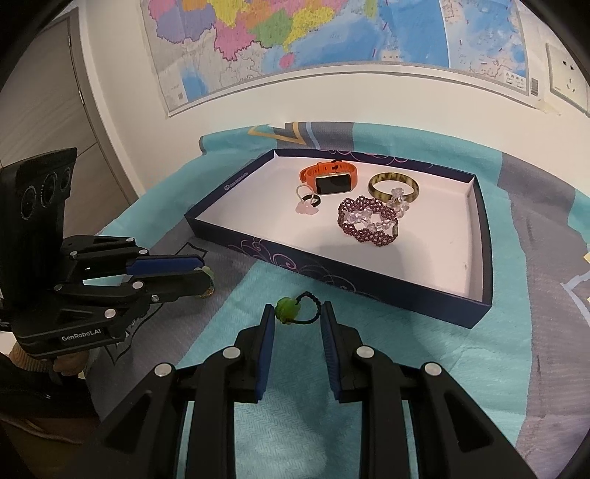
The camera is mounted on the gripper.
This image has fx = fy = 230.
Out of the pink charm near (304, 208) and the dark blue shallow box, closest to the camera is the dark blue shallow box.
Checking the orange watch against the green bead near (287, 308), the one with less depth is the green bead.
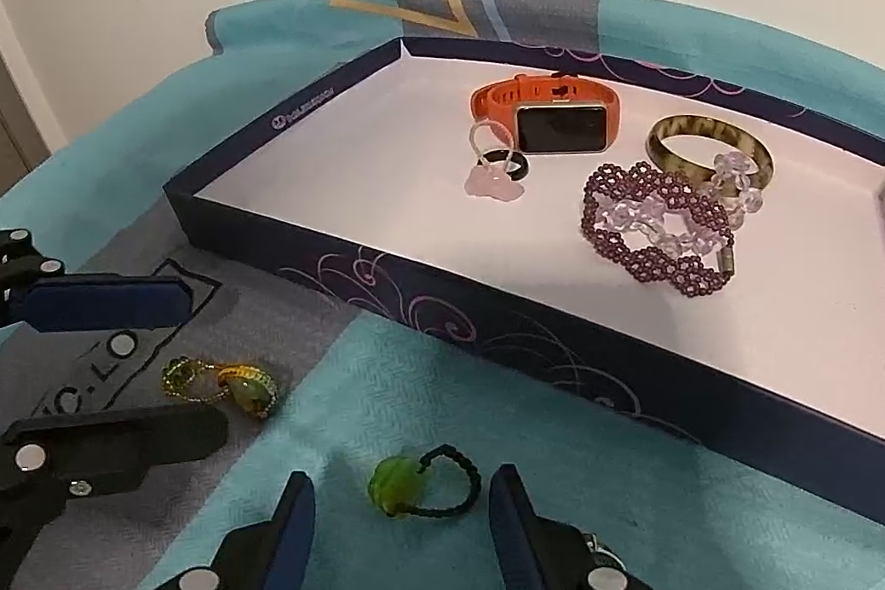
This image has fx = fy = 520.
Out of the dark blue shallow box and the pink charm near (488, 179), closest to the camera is the dark blue shallow box.
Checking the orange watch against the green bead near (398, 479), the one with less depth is the green bead.
